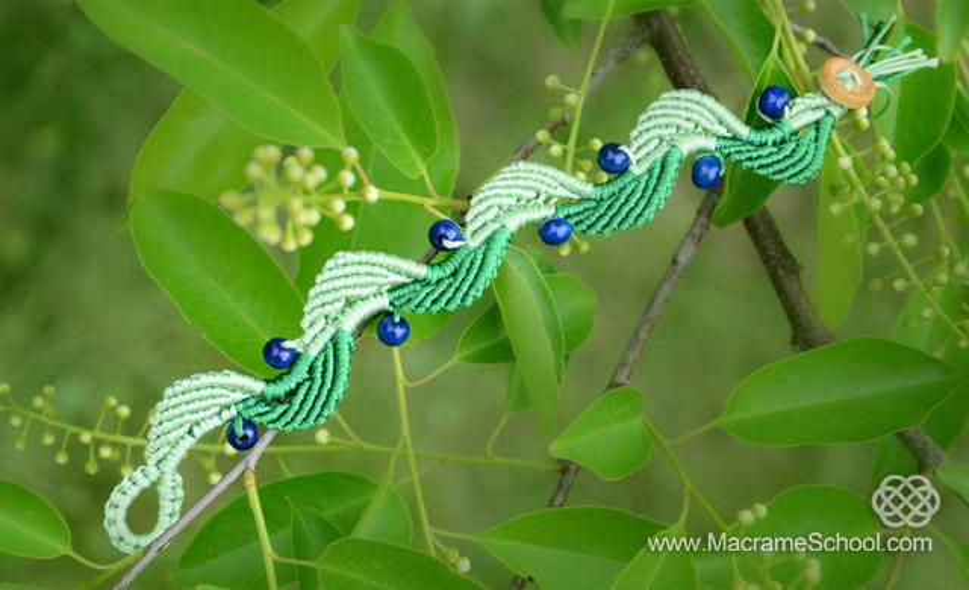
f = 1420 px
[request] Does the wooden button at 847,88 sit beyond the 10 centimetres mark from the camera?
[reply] Yep
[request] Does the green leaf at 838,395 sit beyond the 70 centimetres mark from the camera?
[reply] Nope
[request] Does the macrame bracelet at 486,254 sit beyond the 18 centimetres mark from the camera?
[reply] Yep
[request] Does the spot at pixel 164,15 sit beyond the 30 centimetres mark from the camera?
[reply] Nope
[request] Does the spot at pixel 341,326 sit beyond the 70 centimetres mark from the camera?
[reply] Nope
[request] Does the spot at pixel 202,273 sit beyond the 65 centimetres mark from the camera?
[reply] Nope
